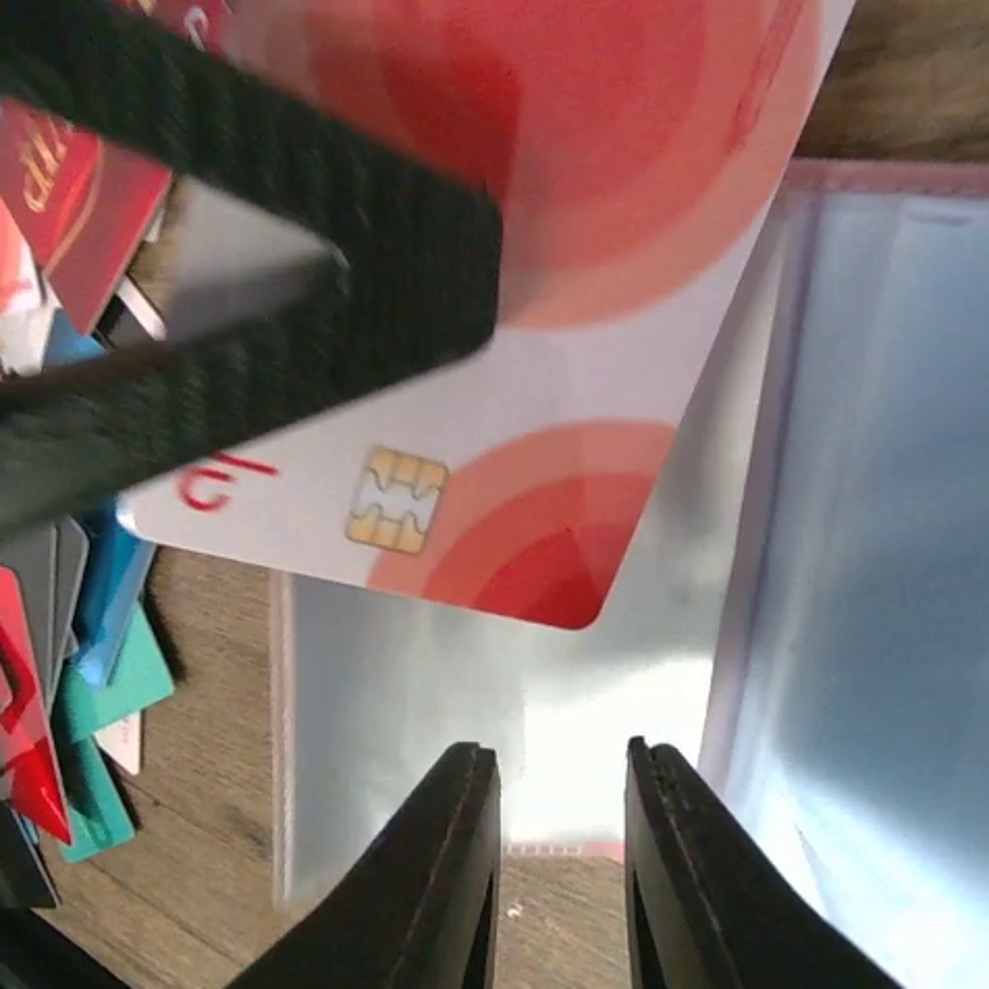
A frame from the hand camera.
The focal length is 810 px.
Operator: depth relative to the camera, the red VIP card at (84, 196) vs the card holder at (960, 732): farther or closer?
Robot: Farther
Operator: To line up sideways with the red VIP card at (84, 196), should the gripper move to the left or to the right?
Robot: Left
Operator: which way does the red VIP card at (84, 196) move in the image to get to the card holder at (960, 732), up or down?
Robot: Down
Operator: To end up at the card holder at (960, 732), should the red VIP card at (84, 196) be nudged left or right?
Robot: Right
